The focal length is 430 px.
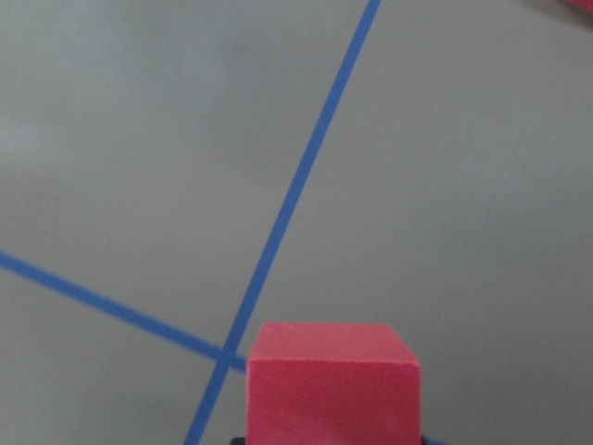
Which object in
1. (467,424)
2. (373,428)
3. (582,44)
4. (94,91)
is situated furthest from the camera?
(582,44)

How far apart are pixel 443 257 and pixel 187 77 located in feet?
0.77

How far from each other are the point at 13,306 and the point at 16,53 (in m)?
0.19

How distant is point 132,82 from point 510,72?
295 mm

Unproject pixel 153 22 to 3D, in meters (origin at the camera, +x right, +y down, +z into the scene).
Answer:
(-0.111, -0.157, 0.333)

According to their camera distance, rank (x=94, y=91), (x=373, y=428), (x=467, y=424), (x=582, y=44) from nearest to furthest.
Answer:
(x=373, y=428) < (x=467, y=424) < (x=94, y=91) < (x=582, y=44)

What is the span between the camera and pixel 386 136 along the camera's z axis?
32.9cm

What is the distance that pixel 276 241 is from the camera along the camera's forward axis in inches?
12.33

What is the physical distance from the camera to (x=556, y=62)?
344mm

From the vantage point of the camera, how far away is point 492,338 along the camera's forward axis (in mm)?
309

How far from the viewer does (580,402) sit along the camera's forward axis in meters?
0.30

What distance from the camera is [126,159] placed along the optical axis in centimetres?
31.7

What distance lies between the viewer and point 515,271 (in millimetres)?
317

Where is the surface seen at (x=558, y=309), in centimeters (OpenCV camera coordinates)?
(19.2, 6.2, 31.4)

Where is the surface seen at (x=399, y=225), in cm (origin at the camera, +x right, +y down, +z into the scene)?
(7.7, 0.1, 31.9)

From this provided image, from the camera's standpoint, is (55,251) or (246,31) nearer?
(55,251)

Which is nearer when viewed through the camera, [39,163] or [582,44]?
[39,163]

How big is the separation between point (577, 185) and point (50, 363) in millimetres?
406

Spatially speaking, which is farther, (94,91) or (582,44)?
(582,44)

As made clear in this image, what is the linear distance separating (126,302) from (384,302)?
0.600 feet

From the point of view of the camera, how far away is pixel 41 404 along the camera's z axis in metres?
0.29

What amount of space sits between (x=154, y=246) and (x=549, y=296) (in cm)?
29.1

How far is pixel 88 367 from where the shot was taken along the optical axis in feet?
0.97
